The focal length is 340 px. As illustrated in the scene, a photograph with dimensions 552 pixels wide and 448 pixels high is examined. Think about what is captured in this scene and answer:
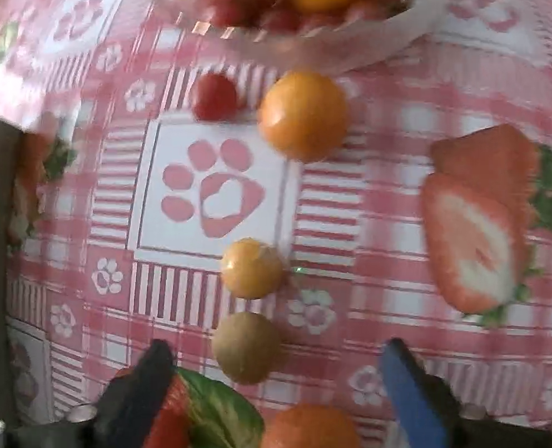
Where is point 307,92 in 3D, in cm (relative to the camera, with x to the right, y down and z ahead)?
(1.2, -5.3, 12.9)

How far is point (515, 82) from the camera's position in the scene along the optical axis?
0.453 feet

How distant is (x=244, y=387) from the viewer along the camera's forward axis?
0.145 m

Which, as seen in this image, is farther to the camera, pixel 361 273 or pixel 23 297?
pixel 23 297

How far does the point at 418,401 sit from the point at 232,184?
4.69 inches

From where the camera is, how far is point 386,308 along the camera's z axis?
0.138m

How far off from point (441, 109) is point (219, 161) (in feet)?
0.360

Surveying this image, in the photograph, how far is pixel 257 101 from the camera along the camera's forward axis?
0.526ft

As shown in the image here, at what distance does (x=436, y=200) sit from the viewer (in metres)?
0.140

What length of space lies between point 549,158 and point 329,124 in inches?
4.65

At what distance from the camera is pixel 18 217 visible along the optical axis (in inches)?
7.16

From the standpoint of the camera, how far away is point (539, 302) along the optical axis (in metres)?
0.125

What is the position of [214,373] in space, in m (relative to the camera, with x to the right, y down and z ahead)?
(-0.029, 0.070, 0.148)

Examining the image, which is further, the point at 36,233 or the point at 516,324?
the point at 36,233

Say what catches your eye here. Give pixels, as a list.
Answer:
- glass bowl [388, 35]

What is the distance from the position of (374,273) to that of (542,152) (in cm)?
11.1

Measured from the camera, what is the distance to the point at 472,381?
12.6 cm
